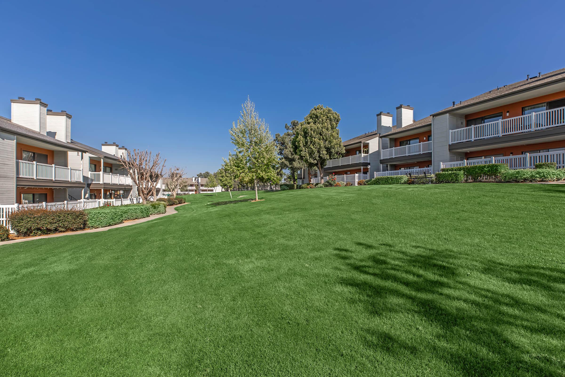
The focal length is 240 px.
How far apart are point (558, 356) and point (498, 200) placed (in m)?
7.31

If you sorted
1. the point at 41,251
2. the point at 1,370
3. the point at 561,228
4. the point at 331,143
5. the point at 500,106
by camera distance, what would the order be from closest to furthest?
the point at 1,370 → the point at 561,228 → the point at 41,251 → the point at 500,106 → the point at 331,143

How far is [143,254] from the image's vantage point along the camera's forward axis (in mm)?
6586

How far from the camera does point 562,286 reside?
3.23m

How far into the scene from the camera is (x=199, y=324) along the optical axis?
126 inches

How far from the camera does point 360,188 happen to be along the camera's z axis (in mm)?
16312

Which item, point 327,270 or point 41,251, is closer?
point 327,270

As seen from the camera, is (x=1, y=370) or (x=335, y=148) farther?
(x=335, y=148)

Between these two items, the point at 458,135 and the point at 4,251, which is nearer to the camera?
the point at 4,251

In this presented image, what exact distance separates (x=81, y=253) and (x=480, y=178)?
1978 centimetres

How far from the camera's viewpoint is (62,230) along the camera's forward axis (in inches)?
524

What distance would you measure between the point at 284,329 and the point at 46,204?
63.2 feet

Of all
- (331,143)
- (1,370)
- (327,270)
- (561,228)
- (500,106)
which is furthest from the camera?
(331,143)

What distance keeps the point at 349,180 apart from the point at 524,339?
25196 mm

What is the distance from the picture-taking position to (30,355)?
9.31 ft

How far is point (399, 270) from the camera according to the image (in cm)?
407

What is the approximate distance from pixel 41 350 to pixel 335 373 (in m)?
3.48

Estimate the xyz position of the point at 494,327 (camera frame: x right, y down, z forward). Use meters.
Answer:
(2.33, 1.53, 2.65)

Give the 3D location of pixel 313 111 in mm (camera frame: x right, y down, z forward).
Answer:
(3596, -8834, 27688)

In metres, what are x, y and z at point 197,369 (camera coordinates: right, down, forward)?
(-0.88, 1.87, 2.48)

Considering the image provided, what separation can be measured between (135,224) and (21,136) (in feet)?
31.9

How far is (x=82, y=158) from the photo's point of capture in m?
22.9

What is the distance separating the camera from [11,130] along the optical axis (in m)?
14.8
